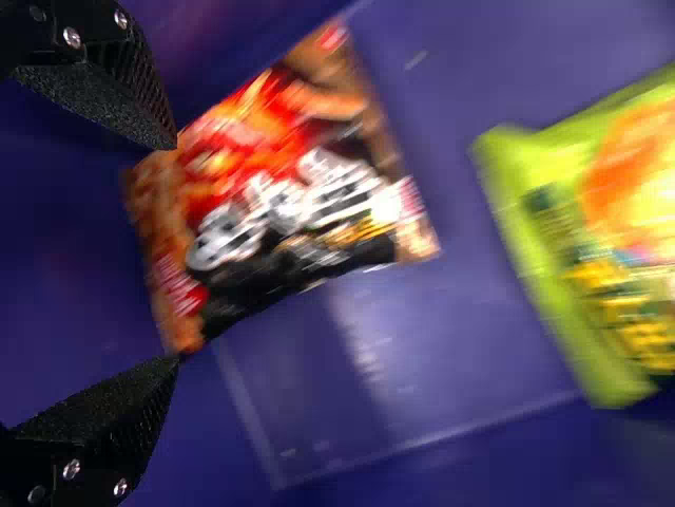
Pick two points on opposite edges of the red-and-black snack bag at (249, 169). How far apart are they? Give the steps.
True size ≈ 14.3 cm
Edges: (221, 101), (301, 291)
Apparent size = √((301 - 221)² + (291 - 101)²) = 206 px
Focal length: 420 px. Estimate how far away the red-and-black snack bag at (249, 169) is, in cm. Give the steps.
Distance from the camera = focal length × true size / apparent size = 420 × 14.3 / 206 = 29.2 cm
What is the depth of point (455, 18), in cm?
27.1
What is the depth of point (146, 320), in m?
0.30
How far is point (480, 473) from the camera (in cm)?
23.6
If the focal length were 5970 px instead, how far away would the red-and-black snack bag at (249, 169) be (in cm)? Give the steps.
Distance from the camera = focal length × true size / apparent size = 5970 × 14.3 / 206 = 414.4 cm
